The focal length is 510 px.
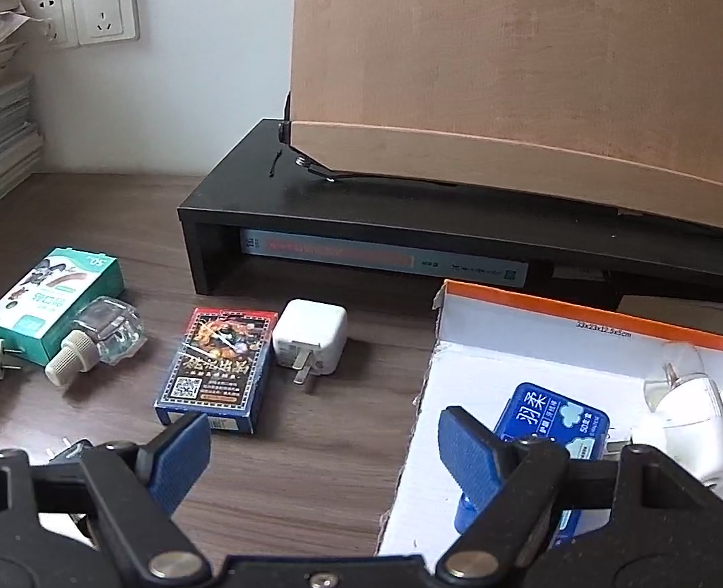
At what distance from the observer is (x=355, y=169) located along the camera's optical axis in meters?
0.361

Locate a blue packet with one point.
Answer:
(555, 425)

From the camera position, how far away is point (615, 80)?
31.7 centimetres

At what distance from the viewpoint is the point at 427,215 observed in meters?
0.337

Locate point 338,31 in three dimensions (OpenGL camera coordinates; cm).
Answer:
(-1.4, 19.2, -33.5)

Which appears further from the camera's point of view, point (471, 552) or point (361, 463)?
point (361, 463)

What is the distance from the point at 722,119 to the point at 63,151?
733 mm

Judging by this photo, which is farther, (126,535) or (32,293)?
(32,293)

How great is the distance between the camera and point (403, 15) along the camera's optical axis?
32.5 centimetres

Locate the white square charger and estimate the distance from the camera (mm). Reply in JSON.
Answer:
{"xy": [310, 340], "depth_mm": 308}

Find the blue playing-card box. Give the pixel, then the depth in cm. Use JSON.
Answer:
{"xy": [215, 374], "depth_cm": 29.2}

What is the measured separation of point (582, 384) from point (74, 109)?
62.5cm

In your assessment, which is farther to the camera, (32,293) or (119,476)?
(32,293)

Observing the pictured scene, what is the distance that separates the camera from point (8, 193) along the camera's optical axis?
53.1cm

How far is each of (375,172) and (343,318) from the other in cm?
11.1

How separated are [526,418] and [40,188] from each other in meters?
0.606

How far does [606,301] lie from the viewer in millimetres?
373

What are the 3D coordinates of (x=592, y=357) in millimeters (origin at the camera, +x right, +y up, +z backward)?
(157, -42, -316)

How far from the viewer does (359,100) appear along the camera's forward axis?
0.354 meters

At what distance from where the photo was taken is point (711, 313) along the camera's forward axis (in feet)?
1.121
